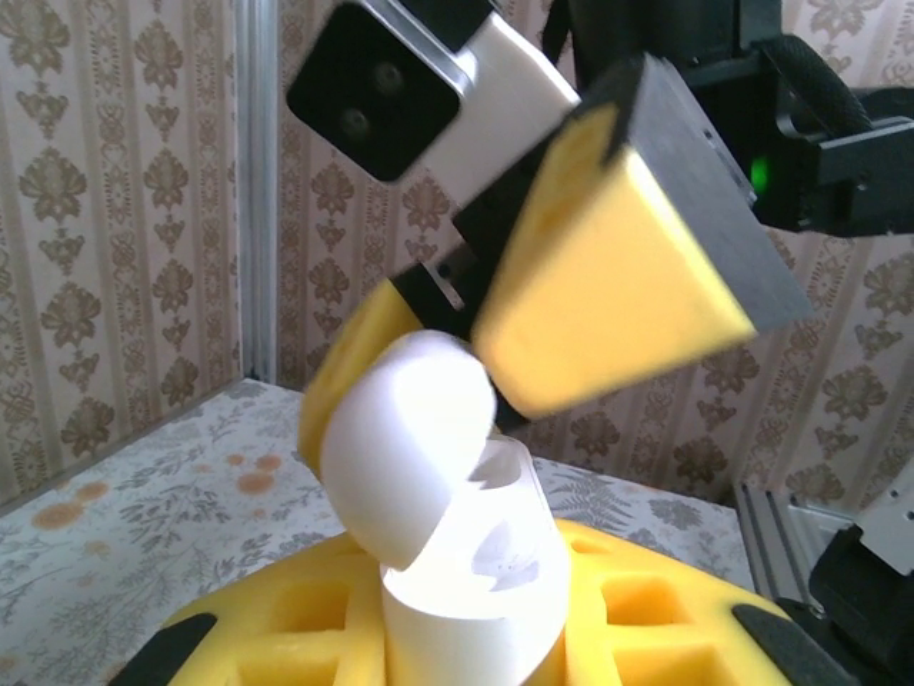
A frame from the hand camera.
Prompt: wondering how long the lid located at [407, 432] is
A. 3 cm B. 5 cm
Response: A

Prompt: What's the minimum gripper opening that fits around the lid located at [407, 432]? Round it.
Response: 2 cm

